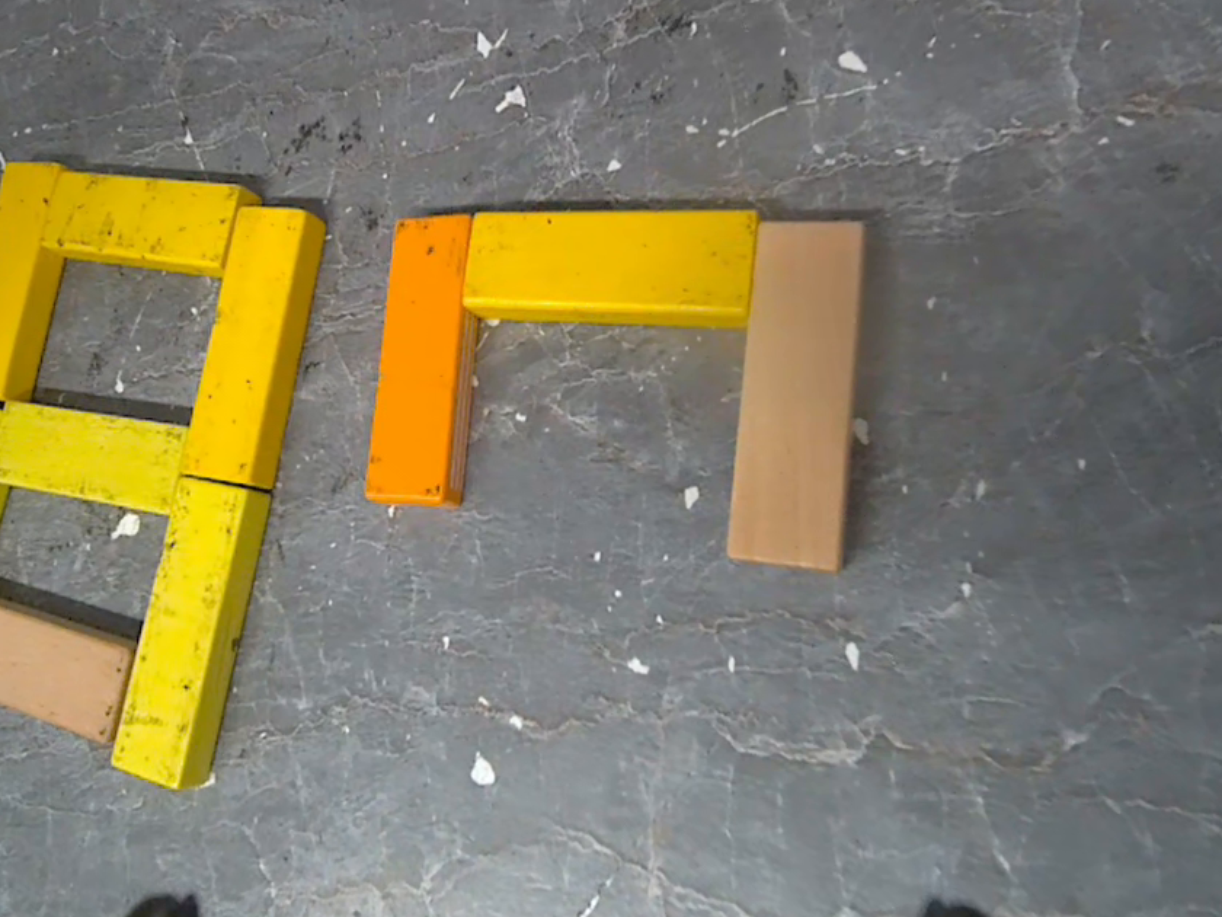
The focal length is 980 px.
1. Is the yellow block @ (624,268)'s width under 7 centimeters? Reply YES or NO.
YES.
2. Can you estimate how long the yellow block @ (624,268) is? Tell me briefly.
A ruler laid along the yellow block @ (624,268) would read about 8.9 centimeters.
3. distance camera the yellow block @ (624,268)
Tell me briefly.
The camera sees the yellow block @ (624,268) at a depth of 29.1 centimeters.
